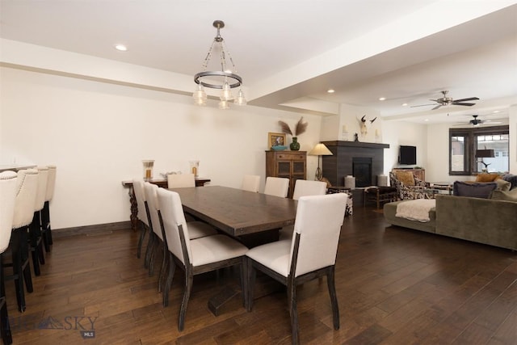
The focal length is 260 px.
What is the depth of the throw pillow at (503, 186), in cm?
400.8
